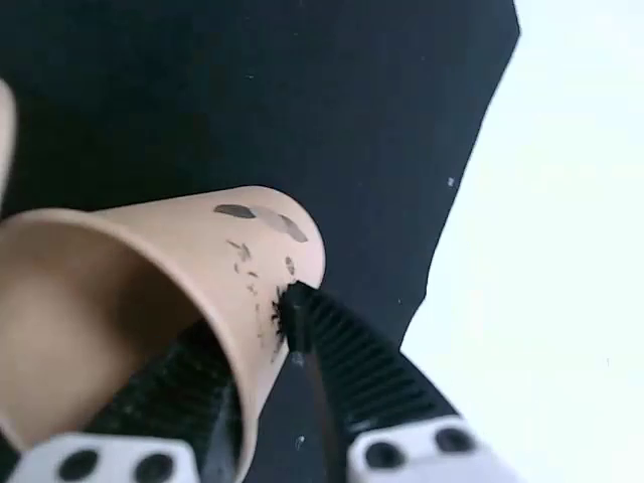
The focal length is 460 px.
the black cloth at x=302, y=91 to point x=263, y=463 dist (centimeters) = 18.3
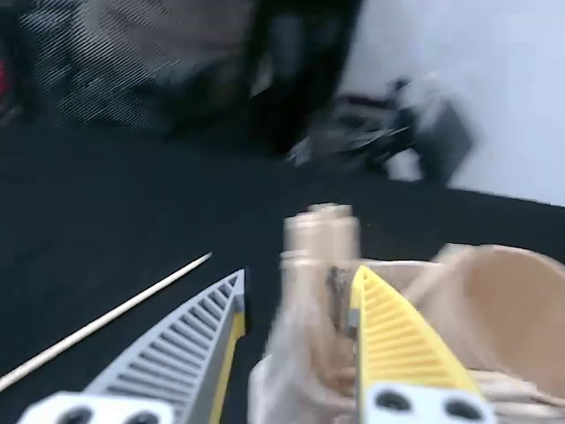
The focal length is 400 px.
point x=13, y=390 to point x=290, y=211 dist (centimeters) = 27.3
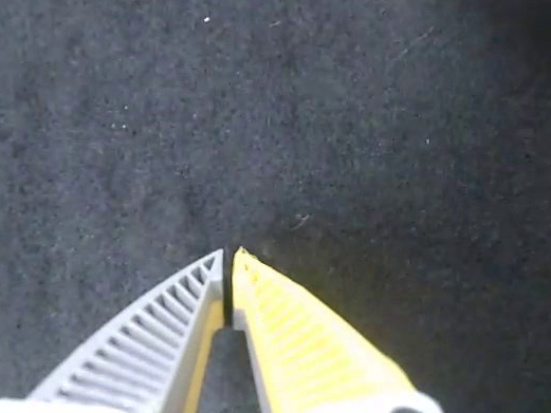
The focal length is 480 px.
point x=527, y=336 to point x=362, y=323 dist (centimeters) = 4.4
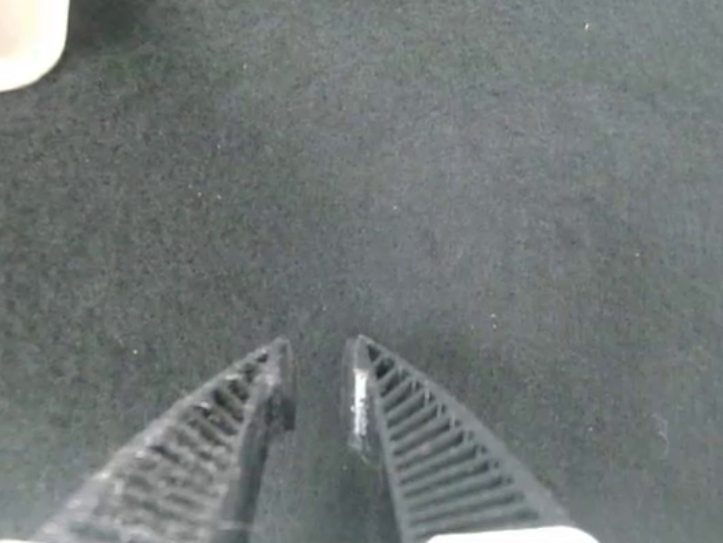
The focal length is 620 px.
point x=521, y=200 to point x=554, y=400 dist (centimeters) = 5.9
